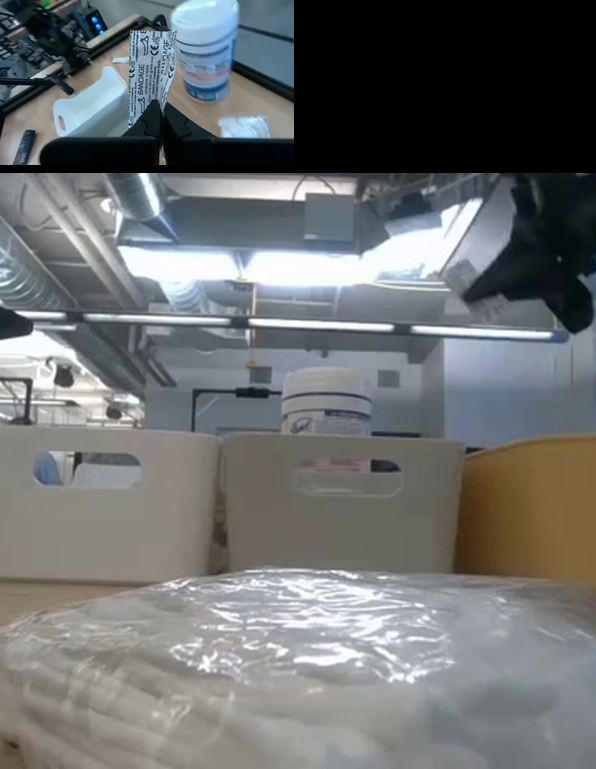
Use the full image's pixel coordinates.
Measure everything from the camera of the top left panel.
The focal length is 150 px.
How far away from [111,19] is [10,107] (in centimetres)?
286.4

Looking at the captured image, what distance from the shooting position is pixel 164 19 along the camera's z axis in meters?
0.66

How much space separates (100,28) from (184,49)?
2.46 metres

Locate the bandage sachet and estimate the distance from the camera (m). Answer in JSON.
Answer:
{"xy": [151, 68], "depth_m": 0.099}

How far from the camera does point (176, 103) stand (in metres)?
0.39

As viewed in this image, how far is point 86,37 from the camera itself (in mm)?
1778

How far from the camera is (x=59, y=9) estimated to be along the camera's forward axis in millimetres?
1450

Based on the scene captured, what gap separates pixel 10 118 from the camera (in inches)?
22.95

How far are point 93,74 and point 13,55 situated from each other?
172.9cm

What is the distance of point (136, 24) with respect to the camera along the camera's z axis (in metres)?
0.71

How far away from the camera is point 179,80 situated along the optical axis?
16.96 inches

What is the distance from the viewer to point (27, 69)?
6.248 feet

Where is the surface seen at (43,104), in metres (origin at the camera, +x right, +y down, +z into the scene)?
(-0.397, 0.087, 0.568)

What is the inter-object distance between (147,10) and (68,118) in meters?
2.83

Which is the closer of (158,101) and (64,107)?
(158,101)

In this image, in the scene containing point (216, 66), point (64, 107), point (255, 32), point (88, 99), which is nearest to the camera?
point (216, 66)

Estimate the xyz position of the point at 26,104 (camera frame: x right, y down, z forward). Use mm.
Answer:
(-488, 93, 604)

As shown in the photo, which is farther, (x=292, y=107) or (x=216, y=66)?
(x=292, y=107)
